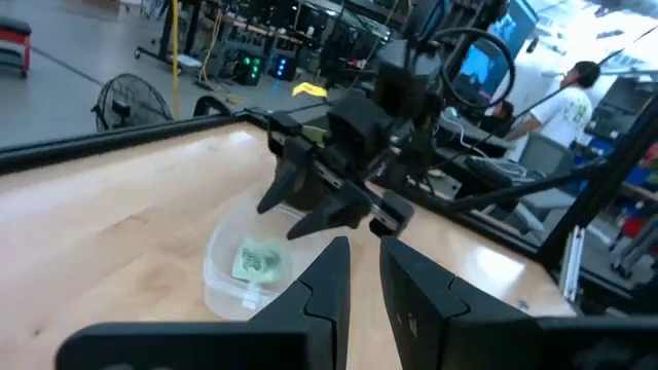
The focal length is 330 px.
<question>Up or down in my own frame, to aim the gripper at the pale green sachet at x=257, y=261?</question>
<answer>Shift down.</answer>
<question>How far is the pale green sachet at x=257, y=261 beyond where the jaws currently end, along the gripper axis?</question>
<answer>Approximately 0.206m.</answer>
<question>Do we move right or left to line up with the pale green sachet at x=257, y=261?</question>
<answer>For the pale green sachet at x=257, y=261, it's left.</answer>
